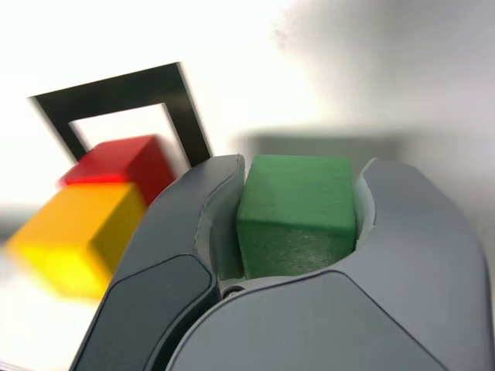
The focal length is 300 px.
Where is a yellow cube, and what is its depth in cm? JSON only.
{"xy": [76, 235], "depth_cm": 11.9}
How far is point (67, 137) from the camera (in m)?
0.19
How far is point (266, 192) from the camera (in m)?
0.11
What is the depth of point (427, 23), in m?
0.12
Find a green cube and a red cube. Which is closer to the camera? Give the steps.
Green cube: at (297, 212), depth ≈ 10.5 cm
Red cube: at (124, 164), depth ≈ 14.9 cm
Depths: 10.5 < 14.9
Closer: green cube
